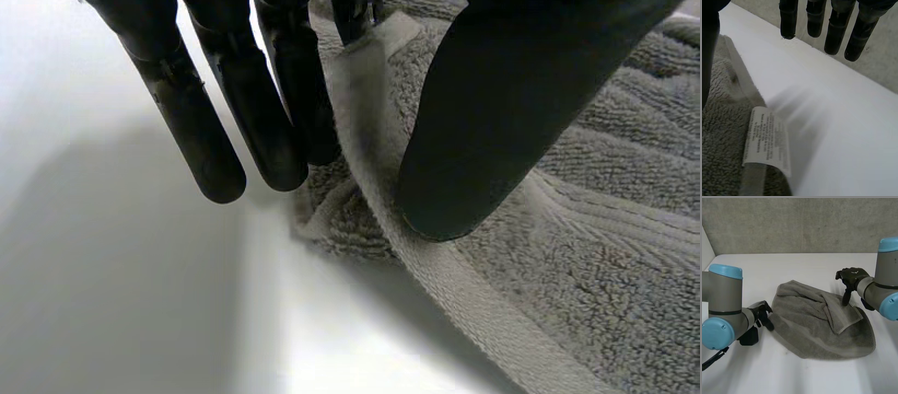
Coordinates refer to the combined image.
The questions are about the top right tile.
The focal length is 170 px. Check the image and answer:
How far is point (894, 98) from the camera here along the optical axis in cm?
52.8

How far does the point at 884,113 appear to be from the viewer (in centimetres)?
44.1

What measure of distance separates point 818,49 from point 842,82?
178 mm

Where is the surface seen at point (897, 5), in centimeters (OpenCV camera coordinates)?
(25.2, -23.9, 47.0)

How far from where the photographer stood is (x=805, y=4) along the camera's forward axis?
55.9 centimetres

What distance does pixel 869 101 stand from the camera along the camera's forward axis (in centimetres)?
45.9

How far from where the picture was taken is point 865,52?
543 mm

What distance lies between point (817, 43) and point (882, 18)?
19.8cm

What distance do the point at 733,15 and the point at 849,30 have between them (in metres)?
0.375

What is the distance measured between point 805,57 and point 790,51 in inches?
1.80

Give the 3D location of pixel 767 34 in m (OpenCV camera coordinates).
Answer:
(-0.101, -0.197, 0.527)

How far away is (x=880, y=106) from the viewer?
0.459 m

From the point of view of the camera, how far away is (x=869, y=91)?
0.499m

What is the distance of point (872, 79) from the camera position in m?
0.564

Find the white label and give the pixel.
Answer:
(768,139)
